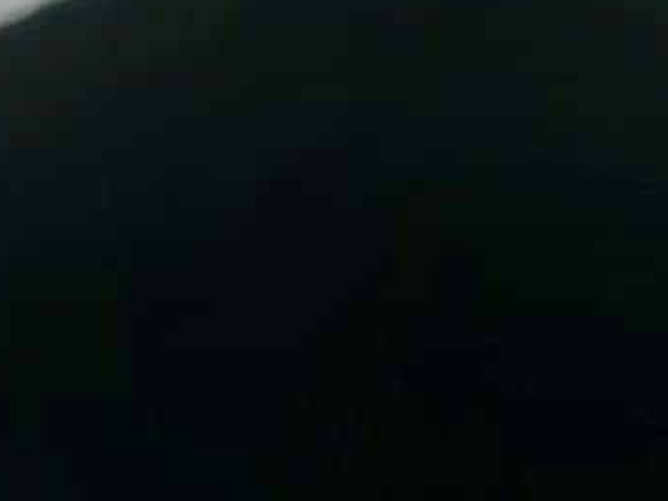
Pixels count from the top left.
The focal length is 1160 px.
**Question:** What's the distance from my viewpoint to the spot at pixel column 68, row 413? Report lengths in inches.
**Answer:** Roughly 16.0 inches.

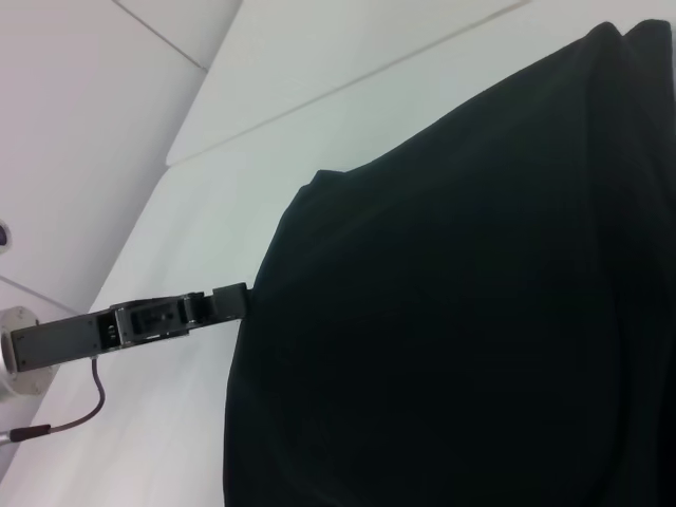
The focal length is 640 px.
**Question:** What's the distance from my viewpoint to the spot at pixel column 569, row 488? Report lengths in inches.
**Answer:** Roughly 9.0 inches.

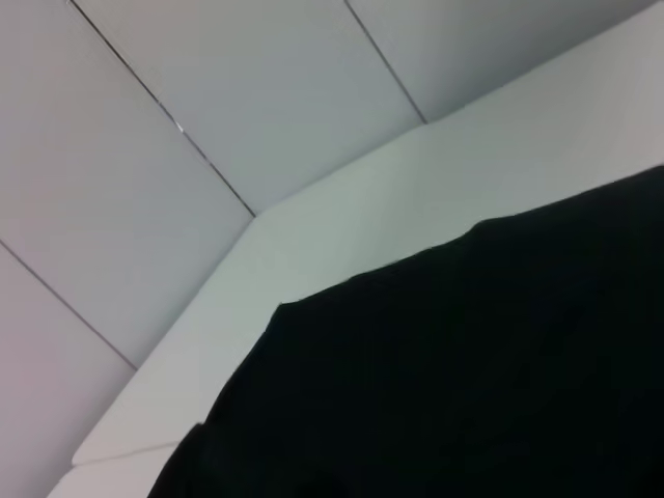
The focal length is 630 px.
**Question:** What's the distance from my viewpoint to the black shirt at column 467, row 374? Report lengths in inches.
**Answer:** Roughly 17.5 inches.

